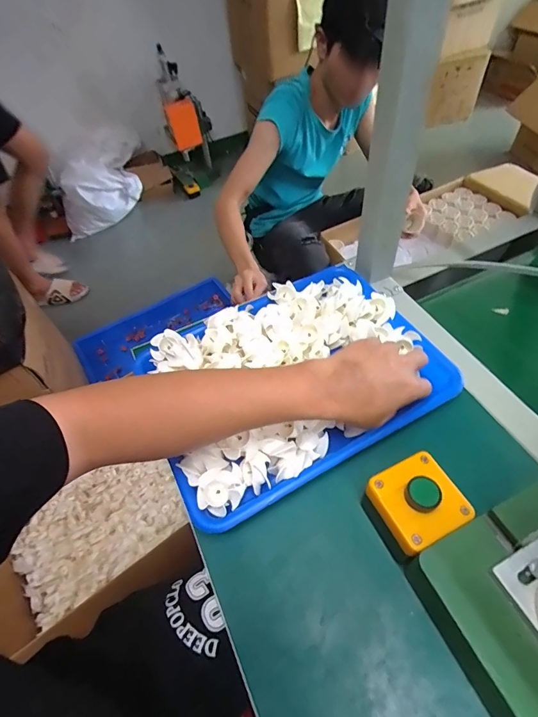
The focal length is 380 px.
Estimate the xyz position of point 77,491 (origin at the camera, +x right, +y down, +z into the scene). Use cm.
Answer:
(-49.0, 34.1, 96.9)

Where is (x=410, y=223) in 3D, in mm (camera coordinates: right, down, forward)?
(389, -371, 1045)

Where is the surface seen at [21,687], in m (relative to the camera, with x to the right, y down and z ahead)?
(-0.282, 0.375, 0.432)

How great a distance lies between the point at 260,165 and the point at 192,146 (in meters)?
1.296

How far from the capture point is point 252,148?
1042mm

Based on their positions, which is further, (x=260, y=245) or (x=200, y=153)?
(x=200, y=153)

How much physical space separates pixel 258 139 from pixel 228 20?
5.191ft

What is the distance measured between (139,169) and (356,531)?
219.8cm

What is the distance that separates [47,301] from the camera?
1.609 metres

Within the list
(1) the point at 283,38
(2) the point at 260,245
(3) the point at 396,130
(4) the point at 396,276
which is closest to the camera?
(3) the point at 396,130

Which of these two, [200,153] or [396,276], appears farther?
[200,153]

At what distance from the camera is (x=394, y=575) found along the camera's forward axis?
1.119ft

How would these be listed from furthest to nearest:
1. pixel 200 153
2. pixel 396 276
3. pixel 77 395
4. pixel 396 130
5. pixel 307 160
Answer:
pixel 200 153 → pixel 307 160 → pixel 396 276 → pixel 396 130 → pixel 77 395

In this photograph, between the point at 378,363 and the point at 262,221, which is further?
the point at 262,221

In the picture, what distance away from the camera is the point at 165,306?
1.524m

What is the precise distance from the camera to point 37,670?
0.445 meters

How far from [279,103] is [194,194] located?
1.334 m

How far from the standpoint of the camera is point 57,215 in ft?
6.348

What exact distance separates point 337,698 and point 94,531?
2.644ft

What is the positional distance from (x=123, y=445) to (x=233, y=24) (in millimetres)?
2470

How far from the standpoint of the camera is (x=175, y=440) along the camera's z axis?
0.333 m

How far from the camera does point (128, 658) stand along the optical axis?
1.526ft

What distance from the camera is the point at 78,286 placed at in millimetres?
1656
